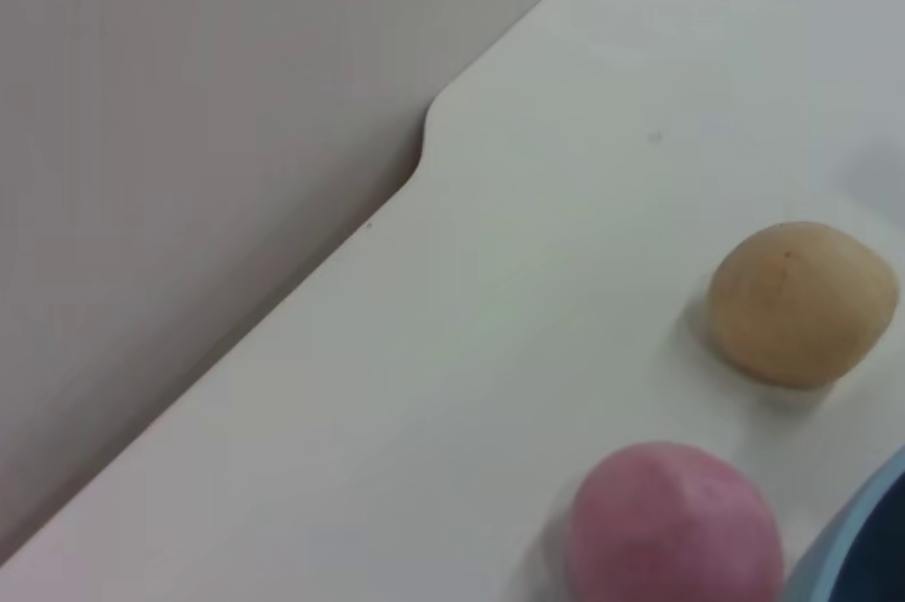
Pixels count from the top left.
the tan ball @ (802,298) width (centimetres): 5.8
